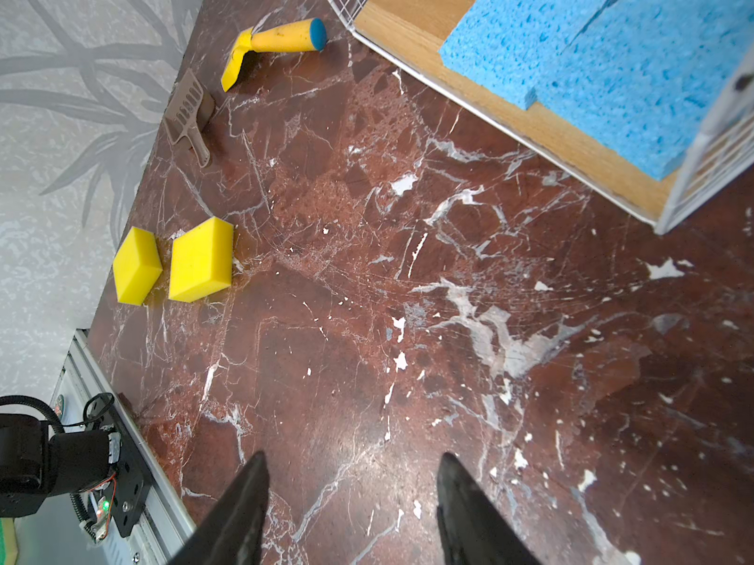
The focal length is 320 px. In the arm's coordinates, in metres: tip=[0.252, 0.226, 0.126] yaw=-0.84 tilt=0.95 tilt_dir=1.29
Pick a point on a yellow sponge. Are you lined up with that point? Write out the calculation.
Yellow sponge: pixel (201, 250)
Where the gripper would land, going straight down: (465, 427)
Offset right in the picture ~ -0.259 m
Offset up in the picture ~ 0.159 m
Picture right, in the arm's axes = (cos(yaw), sin(yaw)) = (cos(-0.84), sin(-0.84)) = (0.667, -0.745)
Picture up, in the arm's axes = (-sin(yaw), cos(yaw)) = (0.745, 0.667)
Move = offset right * picture right + offset up * picture up = -0.259 * (0.667, -0.745) + 0.159 * (0.745, 0.667) = (-0.054, 0.299) m
Target = tip + move = (0.252, 0.226) + (-0.054, 0.299) = (0.198, 0.525) m
Length of the move = sqrt((-0.054)**2 + 0.299**2) = 0.304 m
Lined up (within 0.02 m)? 0.304 >= 0.02, so no
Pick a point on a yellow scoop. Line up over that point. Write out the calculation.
Yellow scoop: pixel (301, 36)
Where the gripper would land, going straight down: (465, 427)
Offset right in the picture ~ -0.118 m
Offset up in the picture ~ 0.346 m
Picture right, in the arm's axes = (cos(yaw), sin(yaw)) = (cos(-0.84), sin(-0.84)) = (0.667, -0.745)
Picture up, in the arm's axes = (-sin(yaw), cos(yaw)) = (0.745, 0.667)
Move = offset right * picture right + offset up * picture up = -0.118 * (0.667, -0.745) + 0.346 * (0.745, 0.667) = (0.179, 0.319) m
Target = tip + move = (0.252, 0.226) + (0.179, 0.319) = (0.431, 0.545) m
Length of the move = sqrt(0.179**2 + 0.319**2) = 0.366 m
Lined up before moving (within 0.02 m)? 0.366 >= 0.02, so no
